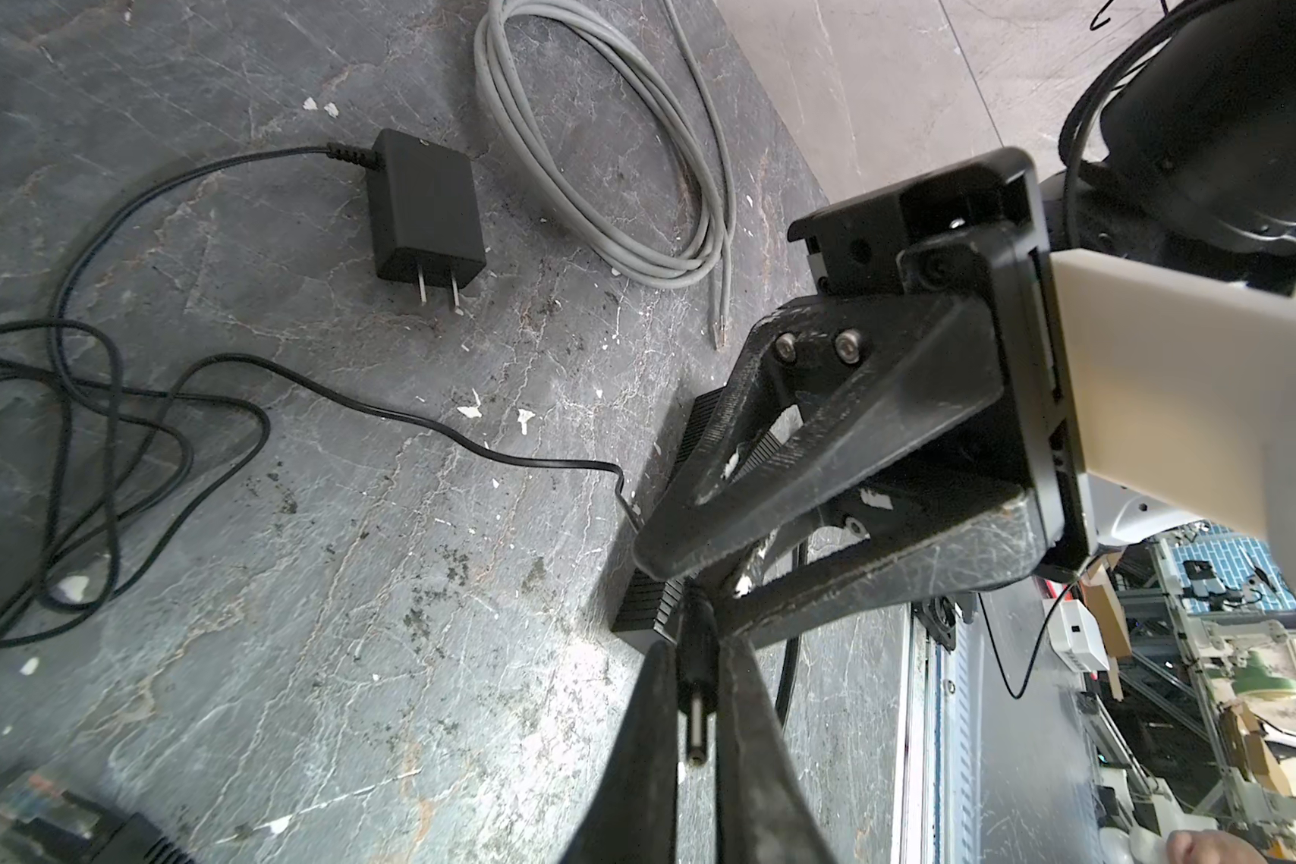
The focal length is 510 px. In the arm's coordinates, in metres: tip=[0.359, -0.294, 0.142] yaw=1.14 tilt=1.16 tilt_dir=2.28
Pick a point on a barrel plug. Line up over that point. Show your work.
Barrel plug: pixel (694, 714)
Where the gripper would land: (434, 691)
Error right in the picture ≈ -0.011 m (measured parallel to the ground, though from here the point appears right of the landing spot)
Error up in the picture ≈ -0.005 m
Picture right, in the arm's axes = (cos(yaw), sin(yaw)) = (cos(1.14), sin(1.14)) = (0.418, 0.909)
Picture up, in the arm's axes = (-sin(yaw), cos(yaw)) = (-0.909, 0.418)
Move = error right × picture right + error up × picture up = -0.011 × (0.418, 0.909) + (-0.005) × (-0.909, 0.418) = (0.000, -0.012) m
Target = tip + move = (0.359, -0.294) + (0.000, -0.012) = (0.359, -0.306) m
Distance to move = √(0.000² + (-0.012)²) = 0.012 m
Lined up already (within 0.02 m)? 0.012 < 0.02, so yes
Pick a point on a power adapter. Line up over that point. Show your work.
Power adapter: pixel (423, 206)
Where the gripper would land: (434, 691)
Error right in the picture ≈ -0.053 m
Error up in the picture ≈ 0.154 m
Picture right, in the arm's axes = (cos(yaw), sin(yaw)) = (cos(1.14), sin(1.14)) = (0.418, 0.909)
Picture up, in the arm's axes = (-sin(yaw), cos(yaw)) = (-0.909, 0.418)
Move = error right × picture right + error up × picture up = -0.053 × (0.418, 0.909) + 0.154 × (-0.909, 0.418) = (-0.162, 0.016) m
Target = tip + move = (0.359, -0.294) + (-0.162, 0.016) = (0.197, -0.278) m
Distance to move = √((-0.162)² + 0.016²) = 0.163 m
Lined up already (within 0.02 m)? 0.163 ≥ 0.02, so no
